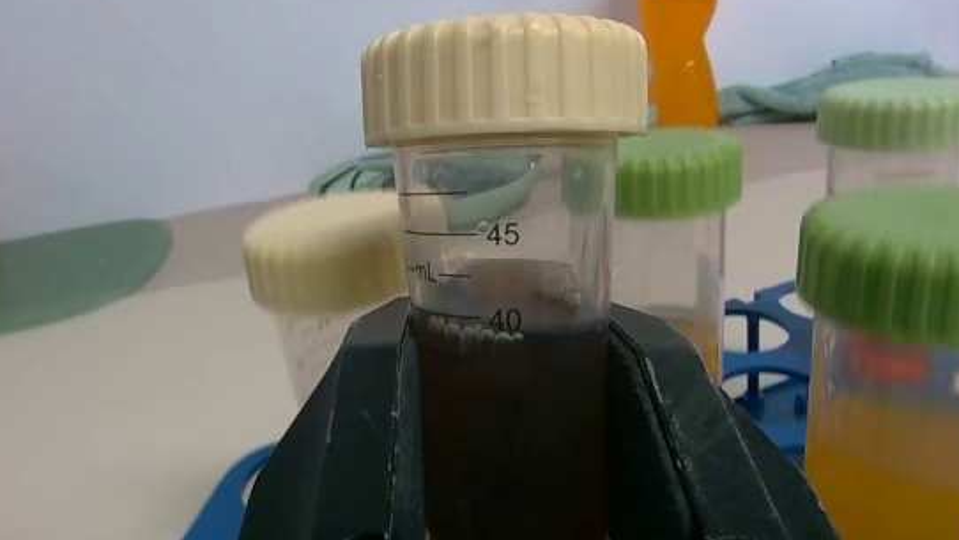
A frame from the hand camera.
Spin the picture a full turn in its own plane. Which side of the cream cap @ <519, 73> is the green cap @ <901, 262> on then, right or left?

right

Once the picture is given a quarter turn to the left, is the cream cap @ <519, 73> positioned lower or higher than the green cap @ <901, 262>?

lower

